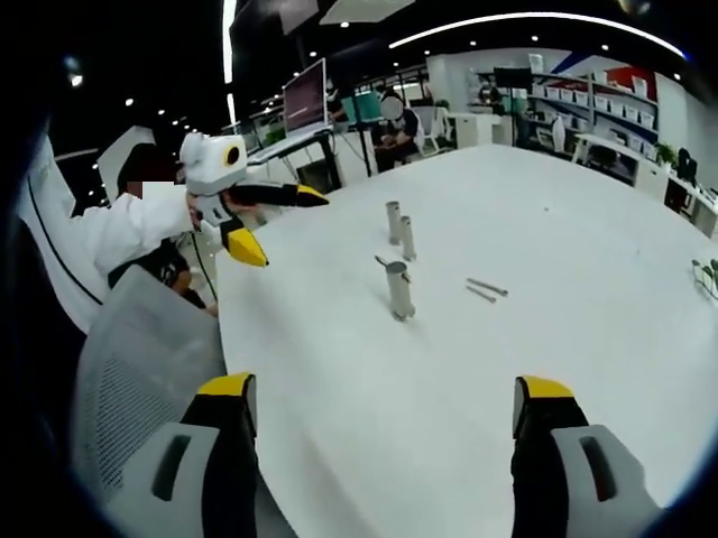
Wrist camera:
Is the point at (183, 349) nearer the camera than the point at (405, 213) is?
Yes
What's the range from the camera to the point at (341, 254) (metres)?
0.37 m
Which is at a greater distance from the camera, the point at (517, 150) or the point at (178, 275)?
The point at (517, 150)
